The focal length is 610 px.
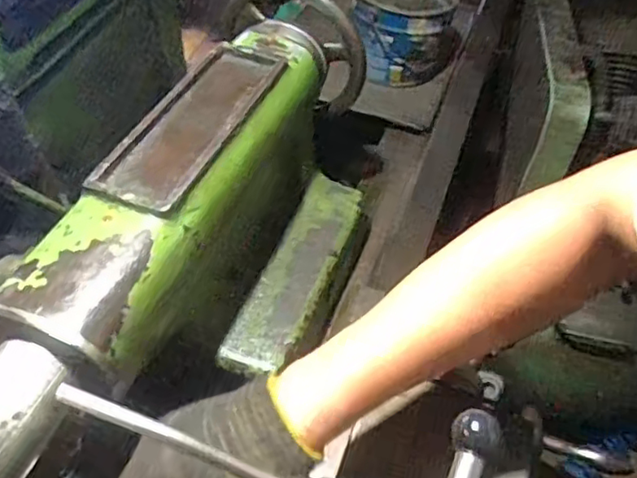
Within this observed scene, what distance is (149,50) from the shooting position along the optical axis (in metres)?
2.230

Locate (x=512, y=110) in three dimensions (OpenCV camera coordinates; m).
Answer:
(0.397, -0.263, 1.234)

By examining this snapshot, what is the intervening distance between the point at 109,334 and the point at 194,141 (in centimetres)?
20.5

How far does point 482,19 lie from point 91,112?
127.2 cm

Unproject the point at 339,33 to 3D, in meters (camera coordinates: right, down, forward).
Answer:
(0.025, -0.241, 0.706)

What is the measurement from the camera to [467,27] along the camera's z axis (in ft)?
3.626

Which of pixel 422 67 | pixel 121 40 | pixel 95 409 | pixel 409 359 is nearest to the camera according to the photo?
pixel 95 409

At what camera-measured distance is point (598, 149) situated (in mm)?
1289

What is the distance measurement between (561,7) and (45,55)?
133.1 centimetres

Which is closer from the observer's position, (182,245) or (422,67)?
(182,245)

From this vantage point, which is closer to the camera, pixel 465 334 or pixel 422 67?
pixel 465 334

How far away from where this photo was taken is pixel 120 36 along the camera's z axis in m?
2.025

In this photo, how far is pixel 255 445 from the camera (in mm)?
368

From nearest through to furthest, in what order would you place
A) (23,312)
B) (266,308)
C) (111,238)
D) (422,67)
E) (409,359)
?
(409,359), (23,312), (111,238), (266,308), (422,67)

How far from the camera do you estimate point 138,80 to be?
7.232 feet

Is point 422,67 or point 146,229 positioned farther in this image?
point 422,67

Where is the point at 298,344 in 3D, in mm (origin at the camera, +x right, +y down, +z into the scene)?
(-20, 111, 660)

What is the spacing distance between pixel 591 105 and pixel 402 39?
0.434 meters

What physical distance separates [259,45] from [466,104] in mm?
728

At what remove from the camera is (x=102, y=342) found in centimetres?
44.1

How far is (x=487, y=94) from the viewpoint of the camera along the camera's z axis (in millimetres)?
1205

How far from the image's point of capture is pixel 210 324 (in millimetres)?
645

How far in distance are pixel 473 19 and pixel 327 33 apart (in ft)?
1.653
